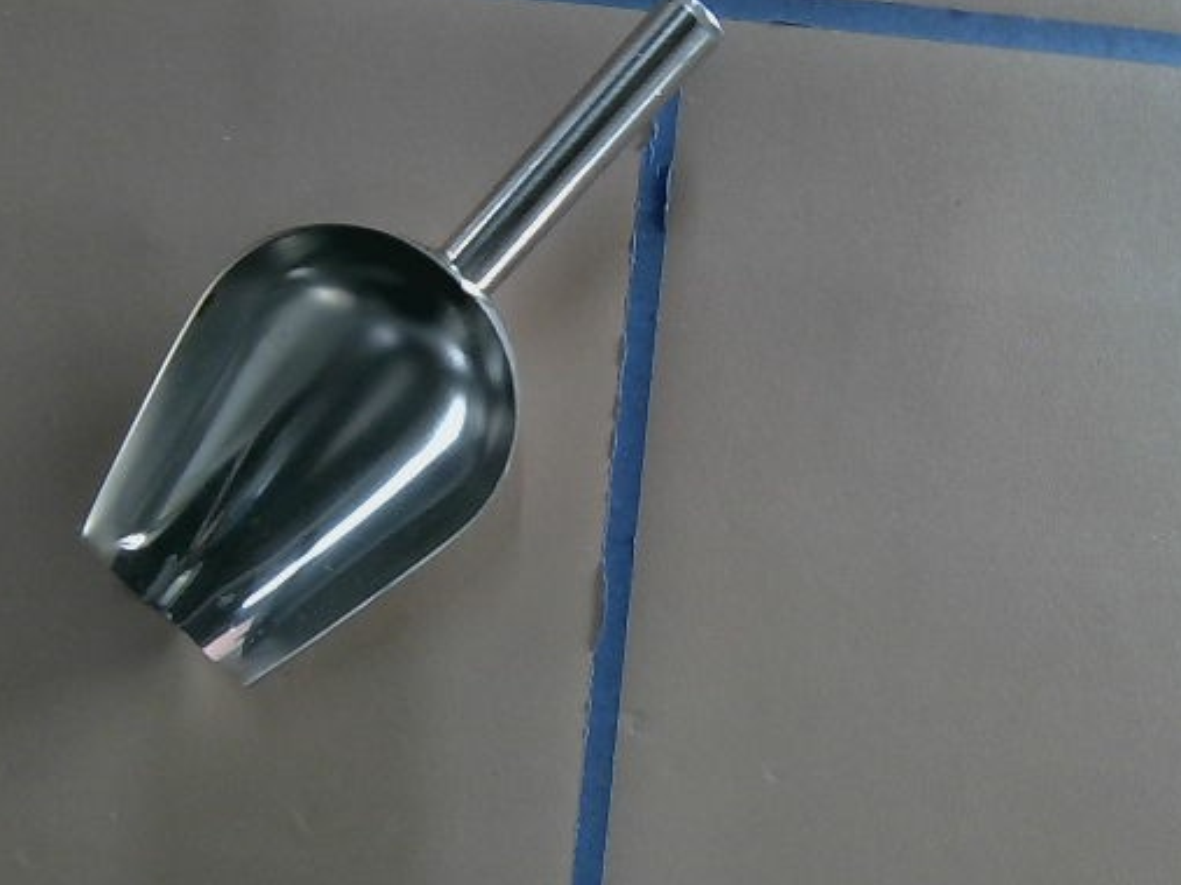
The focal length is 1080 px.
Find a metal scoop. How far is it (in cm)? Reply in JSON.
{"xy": [320, 432], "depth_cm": 31.0}
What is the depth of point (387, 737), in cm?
34.6
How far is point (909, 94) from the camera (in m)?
0.335
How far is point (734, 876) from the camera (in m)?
0.352
